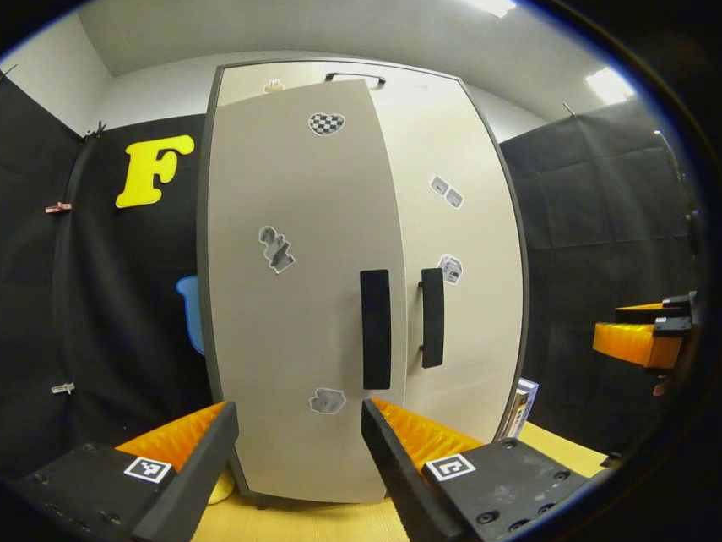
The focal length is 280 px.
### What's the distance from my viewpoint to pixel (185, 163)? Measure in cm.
Approx. 74.9 cm.

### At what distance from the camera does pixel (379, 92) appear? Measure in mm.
Approx. 382 mm.

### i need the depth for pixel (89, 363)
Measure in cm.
Approx. 51.2 cm.

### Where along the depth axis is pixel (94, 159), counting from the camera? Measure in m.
Approx. 0.567 m.

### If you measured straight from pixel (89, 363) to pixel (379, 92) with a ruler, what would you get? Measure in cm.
Approx. 120.4 cm.

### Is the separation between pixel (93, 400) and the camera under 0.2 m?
No.

